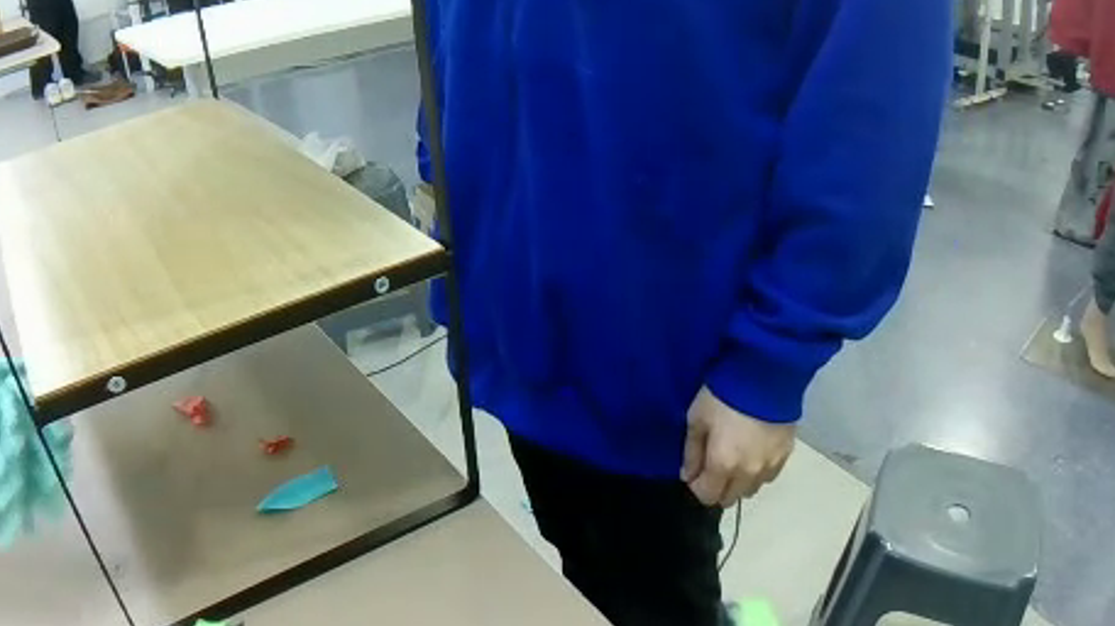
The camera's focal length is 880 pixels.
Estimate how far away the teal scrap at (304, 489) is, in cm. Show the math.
Actual size ≈ 5.1 cm
Edges: (259, 512), (333, 475)
Size in the image = √((333 - 259)² + (512 - 475)²) = 83 px
Distance = focal length × actual size / size in the image = 880 × 5.1 / 83 = 54.1 cm
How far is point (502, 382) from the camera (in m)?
0.757
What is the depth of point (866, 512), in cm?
111.7
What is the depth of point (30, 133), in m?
3.928
